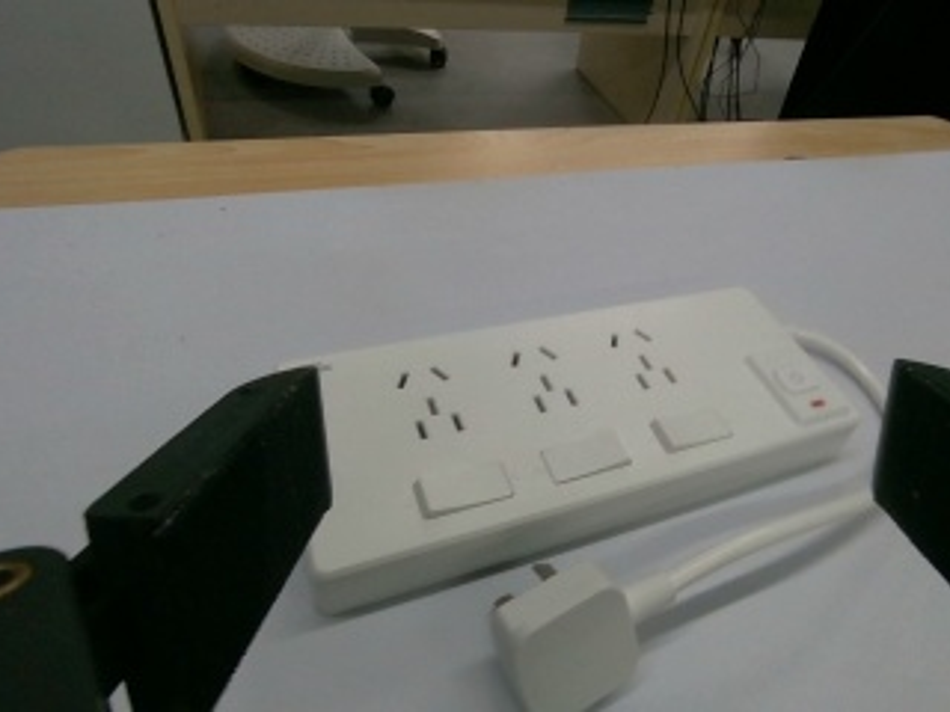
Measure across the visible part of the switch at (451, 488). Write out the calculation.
Physical size ≈ 2.9 cm
Edge pixels: (421, 497), (507, 474)
Size in the image = √((507 − 421)² + (497 − 474)²) = 89 px
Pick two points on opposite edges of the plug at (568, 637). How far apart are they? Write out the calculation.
Physical size ≈ 4.1 cm
Edge pixels: (494, 637), (636, 637)
Size in the image = 636 − 494 = 142 px
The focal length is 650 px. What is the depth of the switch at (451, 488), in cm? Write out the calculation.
Distance = focal length × physical size / size in the image = 650 × 2.9 / 89 = 21.2 cm
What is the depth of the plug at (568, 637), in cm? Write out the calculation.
Distance = focal length × physical size / size in the image = 650 × 4.1 / 142 = 18.8 cm
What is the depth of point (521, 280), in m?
0.32
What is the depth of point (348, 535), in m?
0.19
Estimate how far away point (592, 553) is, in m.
0.22
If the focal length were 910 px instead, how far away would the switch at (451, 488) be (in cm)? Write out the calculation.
Distance = focal length × physical size / size in the image = 910 × 2.9 / 89 = 29.7 cm
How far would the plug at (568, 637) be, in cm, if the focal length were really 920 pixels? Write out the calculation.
Distance = focal length × physical size / size in the image = 920 × 4.1 / 142 = 26.6 cm
